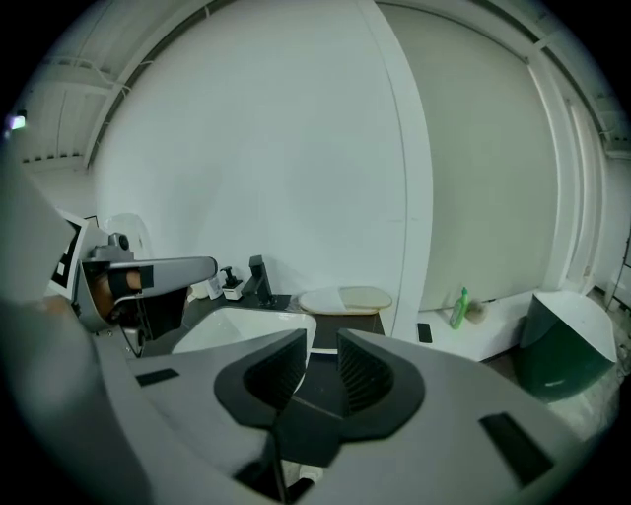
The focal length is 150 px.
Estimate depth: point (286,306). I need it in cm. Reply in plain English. Relative to the camera, point (286,306) sits at a depth of 50.8 cm.
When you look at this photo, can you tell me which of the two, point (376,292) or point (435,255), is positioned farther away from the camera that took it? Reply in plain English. Measured from the camera, the farther of point (376,292) and point (435,255) is point (435,255).
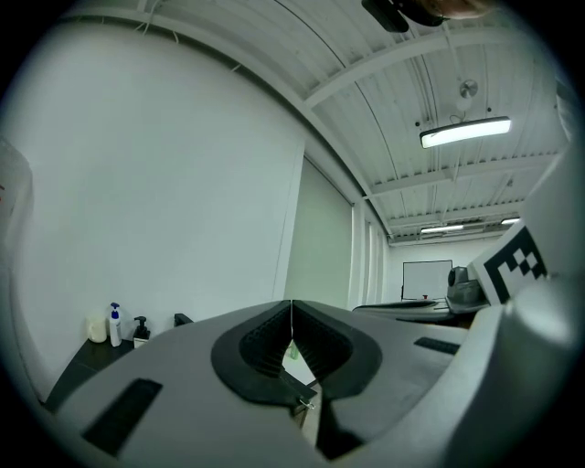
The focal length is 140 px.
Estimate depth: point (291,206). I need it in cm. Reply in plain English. Relative to the camera, point (291,206) sits at a depth of 101.5 cm.
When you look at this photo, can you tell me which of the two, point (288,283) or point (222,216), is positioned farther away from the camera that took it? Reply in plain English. Measured from the camera, the farther of point (288,283) and point (222,216) is point (288,283).
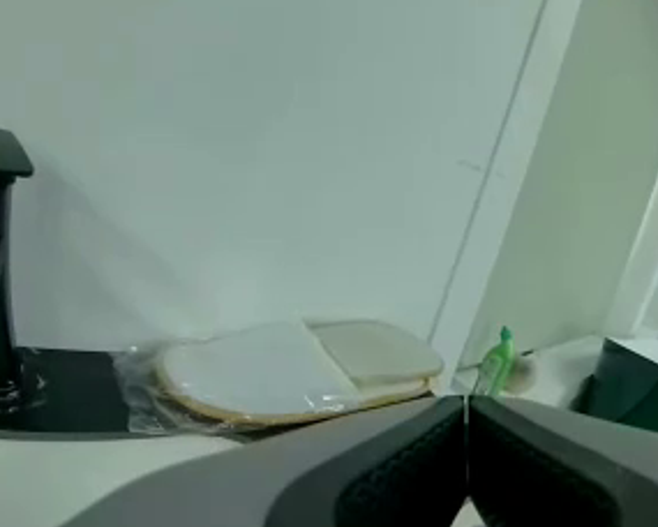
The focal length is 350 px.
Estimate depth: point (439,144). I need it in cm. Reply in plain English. Relative to the camera, point (439,144) sits at a depth of 40.4 cm.
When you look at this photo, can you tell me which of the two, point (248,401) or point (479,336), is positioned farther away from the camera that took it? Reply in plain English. Measured from the camera, the farther of point (248,401) and point (479,336) is point (479,336).
